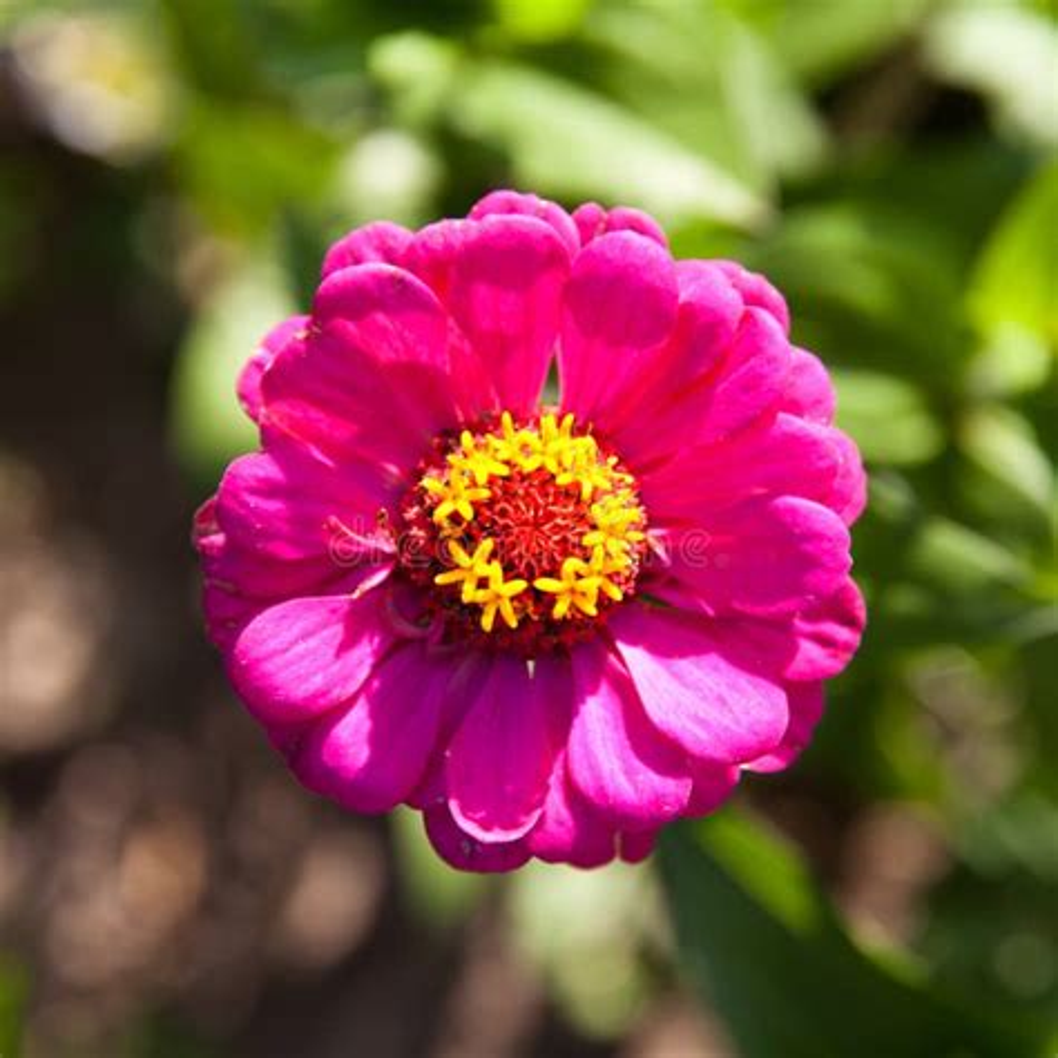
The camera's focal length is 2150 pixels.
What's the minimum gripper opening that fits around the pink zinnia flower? 7.0 cm
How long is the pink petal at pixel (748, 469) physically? 2.2 cm
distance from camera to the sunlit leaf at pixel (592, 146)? 29.5 cm
